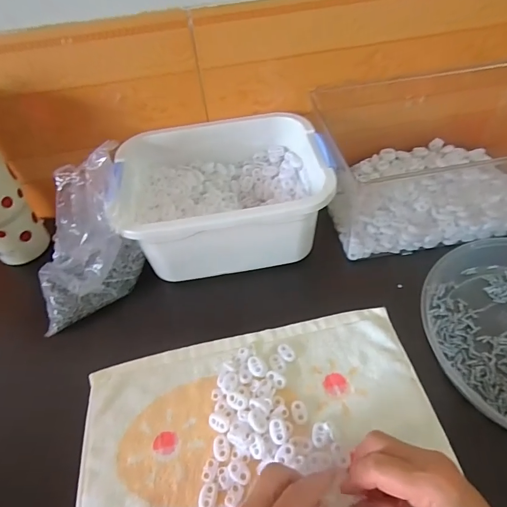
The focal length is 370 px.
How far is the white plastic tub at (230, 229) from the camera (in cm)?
48.3
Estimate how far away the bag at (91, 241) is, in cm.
43.8
